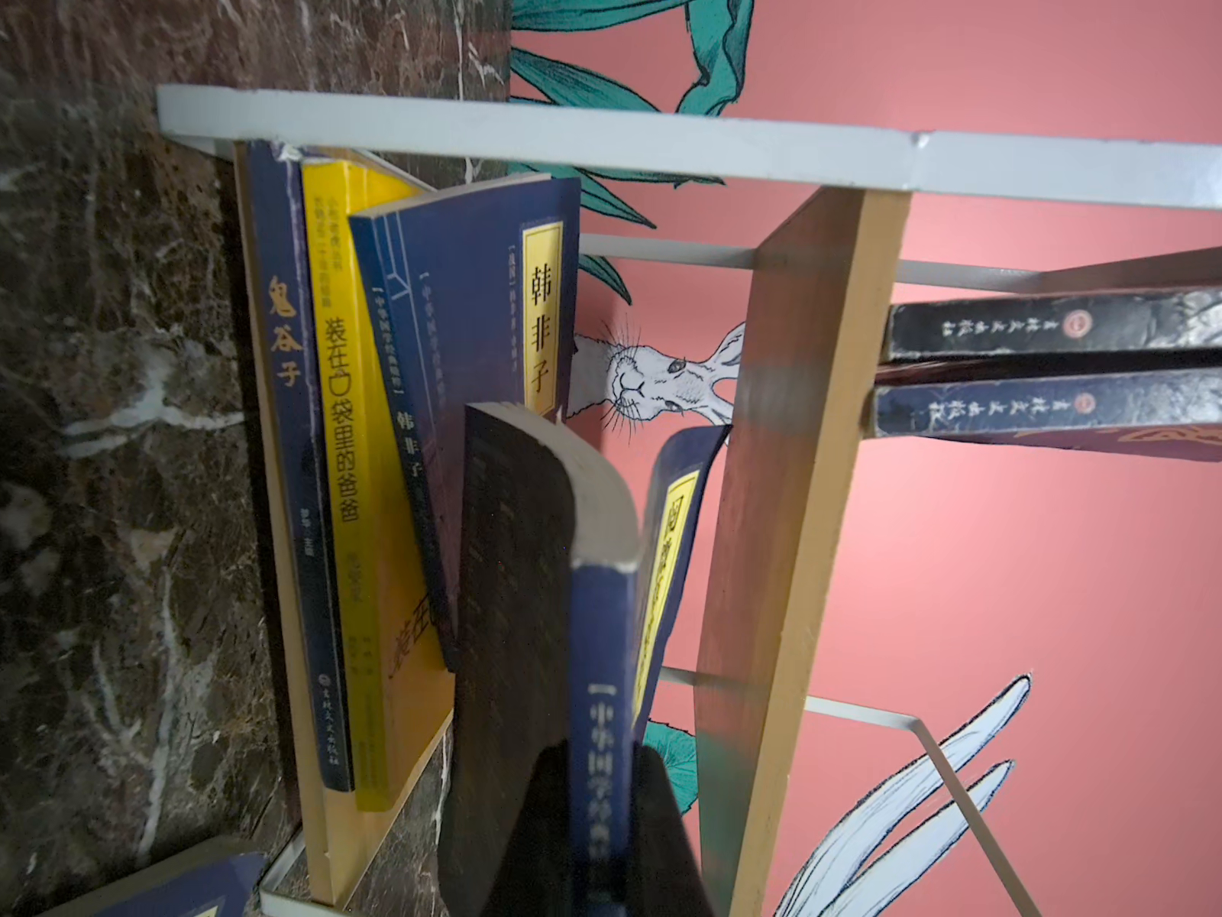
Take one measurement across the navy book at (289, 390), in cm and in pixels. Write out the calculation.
Actual size ≈ 20.4 cm
Edge pixels: (266, 142), (326, 785)
Apparent size = √((326 − 266)² + (785 − 142)²) = 646 px
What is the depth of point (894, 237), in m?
0.13
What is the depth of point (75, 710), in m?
0.14
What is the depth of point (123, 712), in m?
0.16
